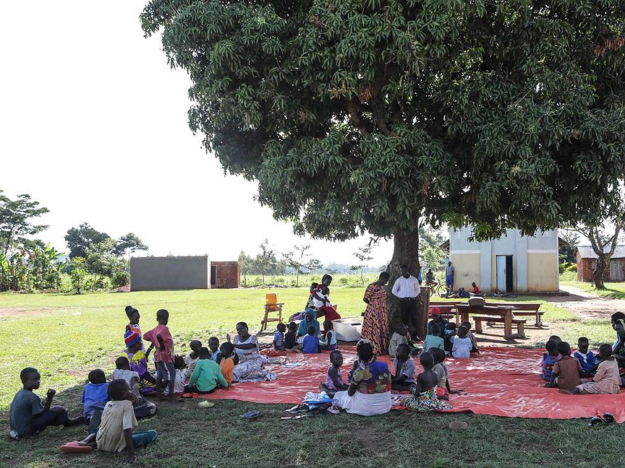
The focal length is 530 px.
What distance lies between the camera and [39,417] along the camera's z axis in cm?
632

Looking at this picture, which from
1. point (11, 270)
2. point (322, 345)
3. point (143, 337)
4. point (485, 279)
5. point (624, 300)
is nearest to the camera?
point (143, 337)

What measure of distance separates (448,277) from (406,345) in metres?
23.7

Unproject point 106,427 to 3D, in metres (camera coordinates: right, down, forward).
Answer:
(-2.16, 2.04, 5.59)

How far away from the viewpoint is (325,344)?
11934 mm

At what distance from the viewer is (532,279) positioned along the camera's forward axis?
3081 centimetres

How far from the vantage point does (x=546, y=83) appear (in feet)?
31.3

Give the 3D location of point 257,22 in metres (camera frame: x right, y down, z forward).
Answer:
(-1.00, -3.90, 9.70)

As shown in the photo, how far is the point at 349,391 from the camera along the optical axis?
22.8ft

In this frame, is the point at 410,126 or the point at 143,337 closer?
the point at 143,337

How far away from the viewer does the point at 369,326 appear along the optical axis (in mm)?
11803

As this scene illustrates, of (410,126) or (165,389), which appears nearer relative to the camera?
(165,389)

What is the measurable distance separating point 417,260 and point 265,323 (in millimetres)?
5294

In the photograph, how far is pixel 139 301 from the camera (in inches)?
1152

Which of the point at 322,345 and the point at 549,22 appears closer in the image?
the point at 549,22

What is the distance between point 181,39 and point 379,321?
7144 millimetres

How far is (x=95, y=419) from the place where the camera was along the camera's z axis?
6.15m

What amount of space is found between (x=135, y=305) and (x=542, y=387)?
21761 millimetres

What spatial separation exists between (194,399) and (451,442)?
395cm

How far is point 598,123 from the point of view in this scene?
9.31 m

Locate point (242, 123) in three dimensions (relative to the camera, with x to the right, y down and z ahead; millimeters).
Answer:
(-1457, -2320, 11043)

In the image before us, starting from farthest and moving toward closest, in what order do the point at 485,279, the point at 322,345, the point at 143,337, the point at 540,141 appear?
the point at 485,279
the point at 322,345
the point at 540,141
the point at 143,337

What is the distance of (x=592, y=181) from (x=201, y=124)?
8142 mm
